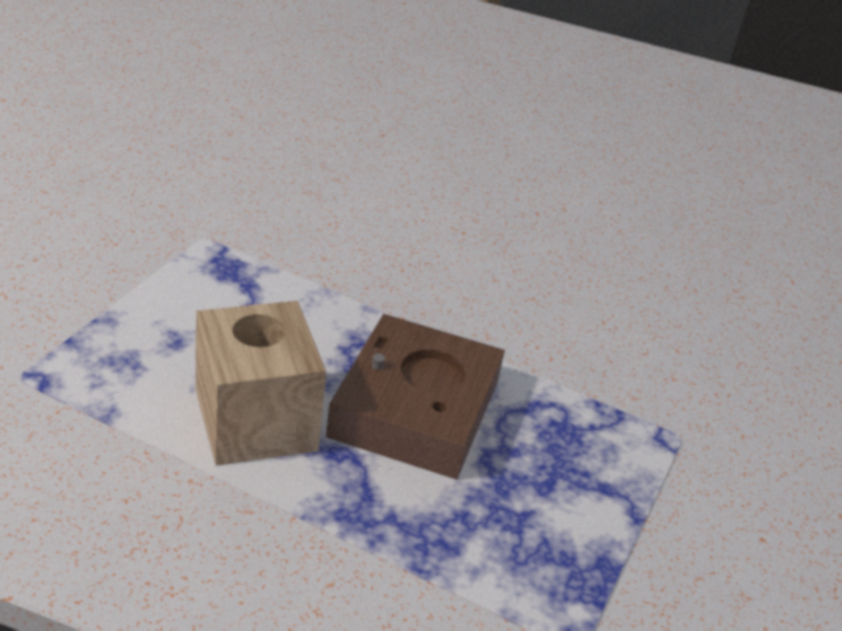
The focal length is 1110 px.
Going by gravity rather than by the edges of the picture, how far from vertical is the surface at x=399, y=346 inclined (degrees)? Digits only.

90

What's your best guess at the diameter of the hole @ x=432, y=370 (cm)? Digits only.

5

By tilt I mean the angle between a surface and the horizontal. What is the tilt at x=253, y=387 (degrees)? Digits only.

89

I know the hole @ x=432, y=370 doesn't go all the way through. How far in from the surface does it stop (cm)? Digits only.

1

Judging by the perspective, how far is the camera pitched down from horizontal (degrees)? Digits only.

37

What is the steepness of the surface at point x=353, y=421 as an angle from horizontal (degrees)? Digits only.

90

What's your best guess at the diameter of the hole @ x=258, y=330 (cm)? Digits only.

4

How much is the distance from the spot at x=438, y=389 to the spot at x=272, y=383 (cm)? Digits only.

14

